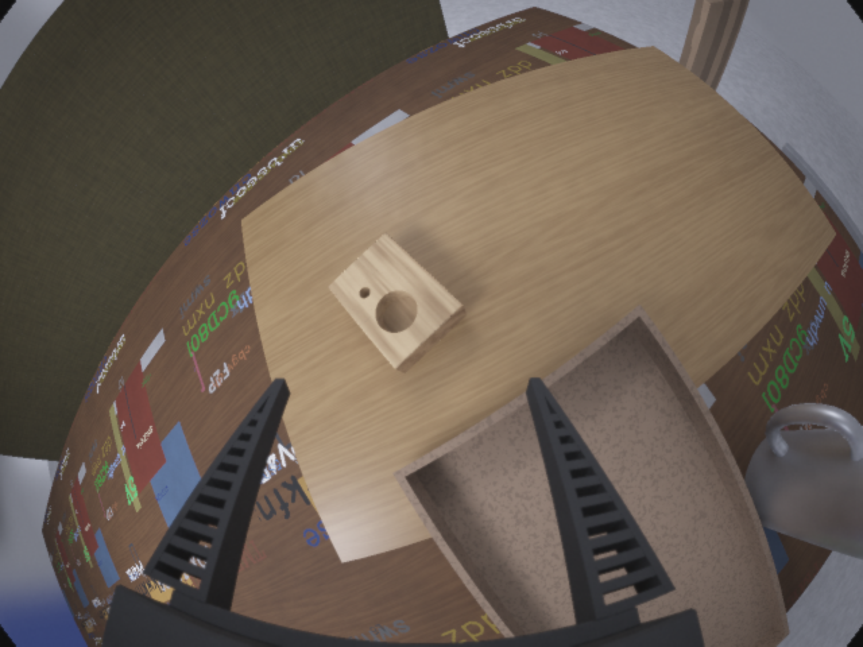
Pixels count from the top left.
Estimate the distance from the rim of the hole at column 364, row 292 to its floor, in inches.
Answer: 0.4
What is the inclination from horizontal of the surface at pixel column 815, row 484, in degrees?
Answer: 90
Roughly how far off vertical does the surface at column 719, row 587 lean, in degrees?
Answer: 90
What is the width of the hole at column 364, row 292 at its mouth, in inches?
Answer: 0.3
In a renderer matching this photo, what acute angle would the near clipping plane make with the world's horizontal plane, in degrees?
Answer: 20
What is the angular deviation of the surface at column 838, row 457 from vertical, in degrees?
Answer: 0
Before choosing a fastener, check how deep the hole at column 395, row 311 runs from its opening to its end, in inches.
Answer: 0.5
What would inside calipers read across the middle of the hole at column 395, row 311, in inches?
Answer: 1.0
